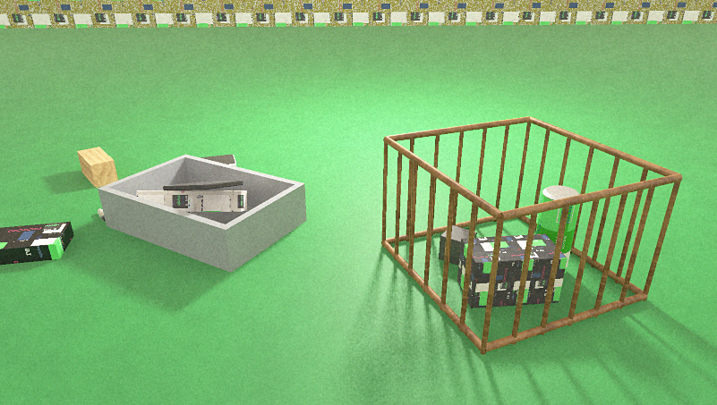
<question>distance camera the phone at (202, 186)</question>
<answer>0.821 metres</answer>
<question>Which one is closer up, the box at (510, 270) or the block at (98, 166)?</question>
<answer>The box</answer>
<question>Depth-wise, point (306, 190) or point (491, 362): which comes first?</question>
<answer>Point (491, 362)</answer>
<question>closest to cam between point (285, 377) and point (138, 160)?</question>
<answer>Point (285, 377)</answer>
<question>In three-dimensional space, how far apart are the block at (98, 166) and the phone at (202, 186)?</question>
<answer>0.389 metres</answer>
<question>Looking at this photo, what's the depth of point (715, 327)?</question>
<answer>0.671 metres</answer>
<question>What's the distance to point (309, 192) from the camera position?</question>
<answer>1.060 metres</answer>
